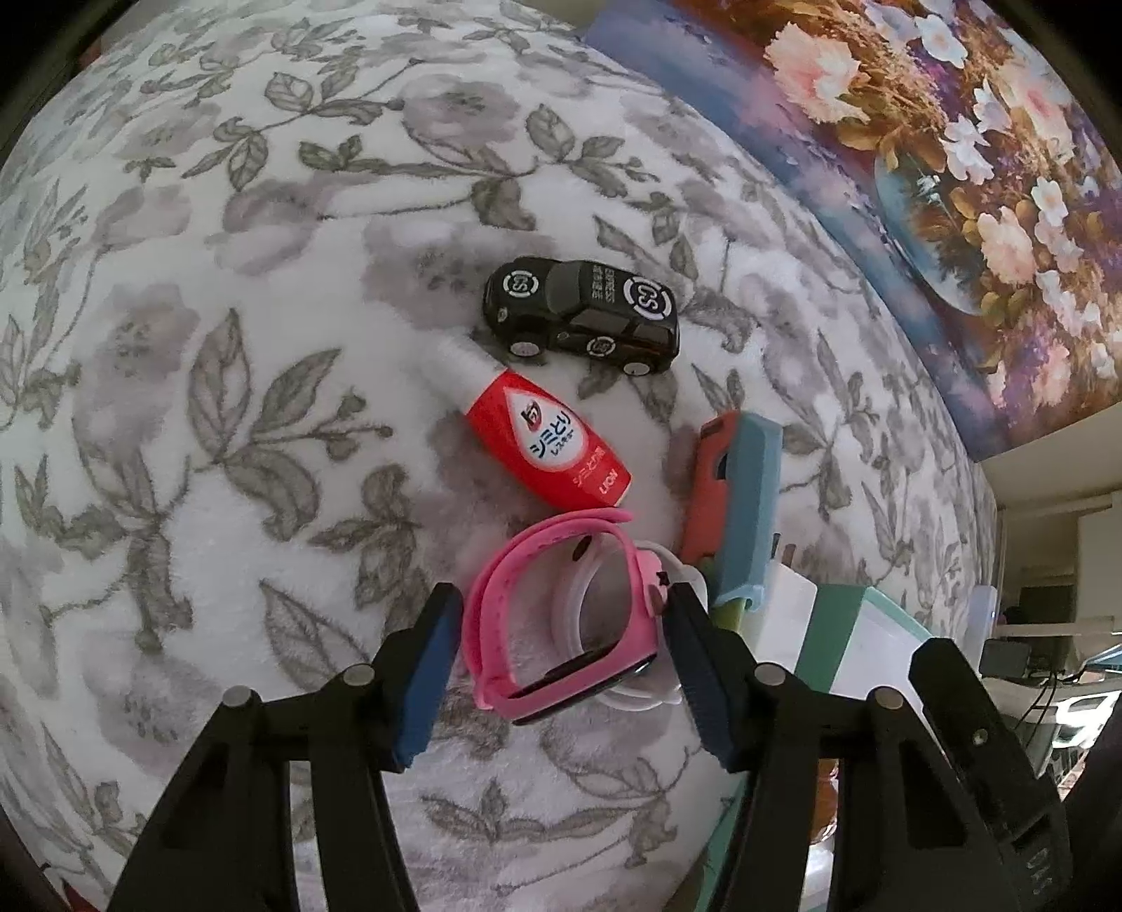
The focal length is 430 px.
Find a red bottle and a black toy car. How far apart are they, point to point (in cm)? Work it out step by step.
Red bottle: pixel (548, 443), depth ≈ 12.4 cm
Black toy car: pixel (583, 323), depth ≈ 13.4 cm
Gap in the image plane ≈ 4.2 cm
Depth gap = 13.4 − 12.4 = 1.0 cm
Straight-line distance = √(gap in the image plane² + depth gap²) = √(4.2² + 1.0²) = 4.3 cm
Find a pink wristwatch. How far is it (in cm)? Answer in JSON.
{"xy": [562, 618], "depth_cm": 12.5}
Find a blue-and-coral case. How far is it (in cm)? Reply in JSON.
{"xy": [737, 506], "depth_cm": 12.6}
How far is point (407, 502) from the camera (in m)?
0.125
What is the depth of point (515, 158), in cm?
15.5
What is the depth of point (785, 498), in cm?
18.3
